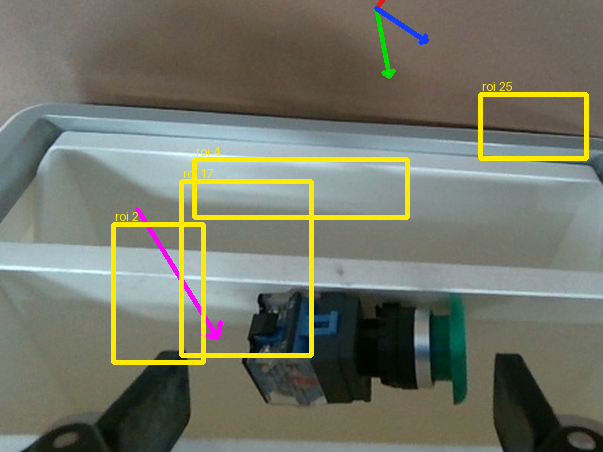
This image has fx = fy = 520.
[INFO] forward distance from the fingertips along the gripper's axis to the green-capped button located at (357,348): 0.8 inches
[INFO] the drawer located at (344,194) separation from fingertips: 4.0 inches
